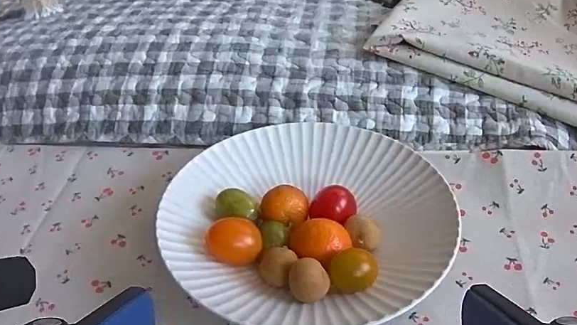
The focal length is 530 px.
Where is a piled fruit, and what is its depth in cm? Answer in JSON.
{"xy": [306, 249], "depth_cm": 34.9}
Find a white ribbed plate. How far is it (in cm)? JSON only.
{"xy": [393, 182], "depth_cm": 41.6}
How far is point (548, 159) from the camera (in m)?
0.436
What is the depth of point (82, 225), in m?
0.427
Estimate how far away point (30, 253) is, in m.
0.400
